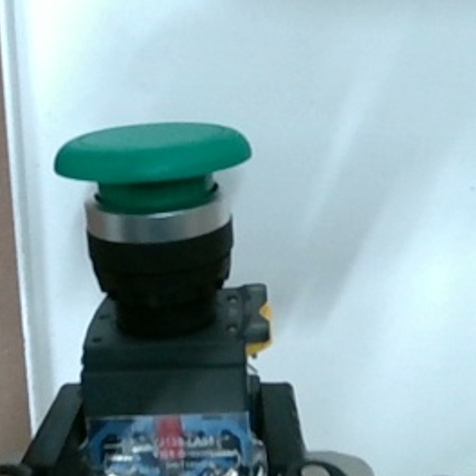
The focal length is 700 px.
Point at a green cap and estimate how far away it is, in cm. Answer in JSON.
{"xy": [155, 154], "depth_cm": 13.2}
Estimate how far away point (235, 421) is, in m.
0.137
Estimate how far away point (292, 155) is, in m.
0.185
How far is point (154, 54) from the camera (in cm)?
17.5
